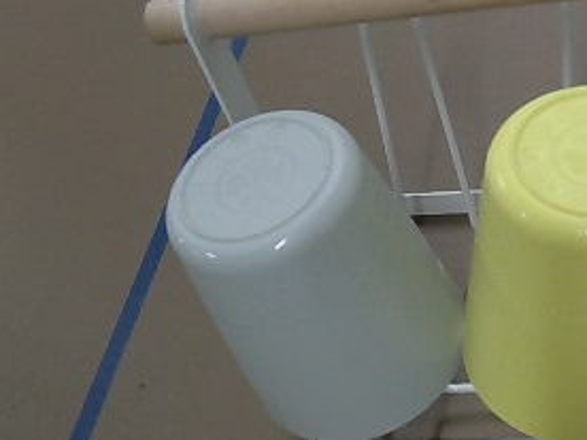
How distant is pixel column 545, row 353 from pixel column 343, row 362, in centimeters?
Just about 5.7 cm.
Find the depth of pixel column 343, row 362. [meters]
The camera is 0.276 m from pixel column 343, row 362.
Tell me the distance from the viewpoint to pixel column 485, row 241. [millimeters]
258 mm from the camera.
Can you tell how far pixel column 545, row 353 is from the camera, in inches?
Maybe 10.2 in.
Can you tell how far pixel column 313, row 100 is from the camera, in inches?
Maybe 21.3 in.
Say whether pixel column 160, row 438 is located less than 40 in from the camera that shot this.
Yes.
